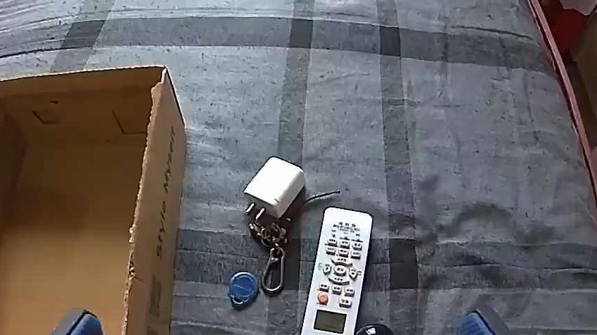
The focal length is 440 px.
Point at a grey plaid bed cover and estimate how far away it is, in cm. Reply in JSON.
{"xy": [336, 17], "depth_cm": 55.3}
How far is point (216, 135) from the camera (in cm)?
47.4
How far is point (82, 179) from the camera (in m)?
0.450
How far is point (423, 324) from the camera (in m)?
0.381
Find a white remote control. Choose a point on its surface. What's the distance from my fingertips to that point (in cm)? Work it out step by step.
Where the fingertips would meet: at (288, 305), depth ≈ 12.9 cm
White remote control: at (345, 237), depth ≈ 41.0 cm
Ahead = object depth - fingertip depth = 41.0 - 12.9 = 28.1 cm
Right of the fingertips ≈ 5.6 cm
Down from the fingertips ≈ 1.2 cm
Straight-line distance = √(ahead² + right² + down²) = √(28.1² + 5.6² + 1.2²) = 28.7 cm
